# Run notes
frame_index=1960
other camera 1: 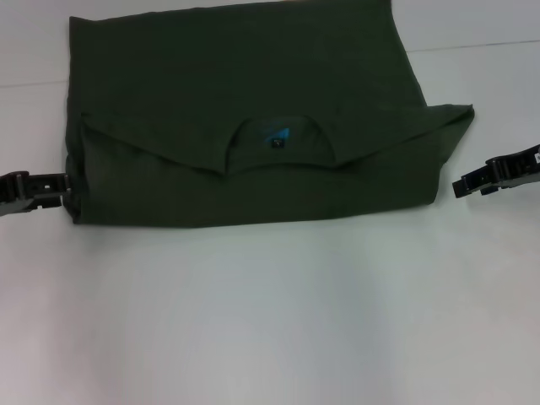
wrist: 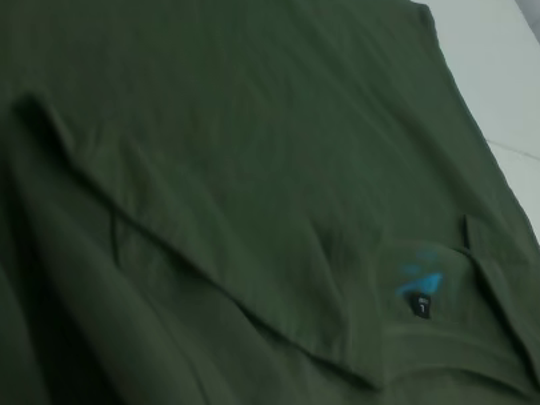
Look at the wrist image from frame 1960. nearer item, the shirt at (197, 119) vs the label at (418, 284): the shirt
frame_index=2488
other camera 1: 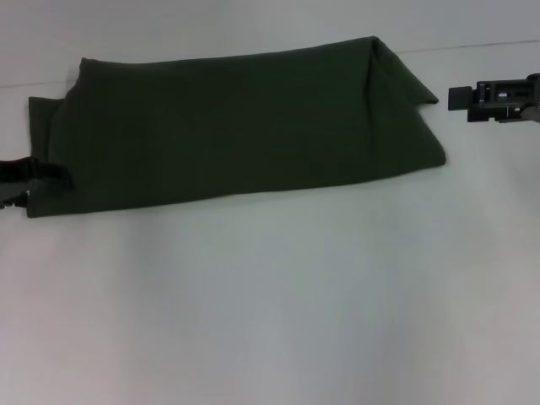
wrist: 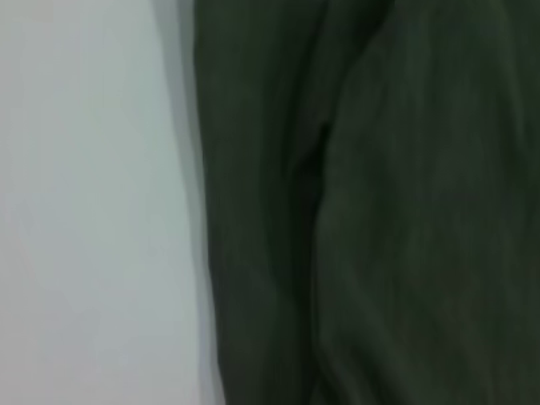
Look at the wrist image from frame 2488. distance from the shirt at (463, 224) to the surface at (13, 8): 146 mm
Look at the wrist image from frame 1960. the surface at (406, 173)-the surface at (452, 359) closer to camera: the surface at (452, 359)
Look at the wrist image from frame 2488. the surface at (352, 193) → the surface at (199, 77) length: 57 mm
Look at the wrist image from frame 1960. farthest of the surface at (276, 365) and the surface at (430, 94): the surface at (430, 94)
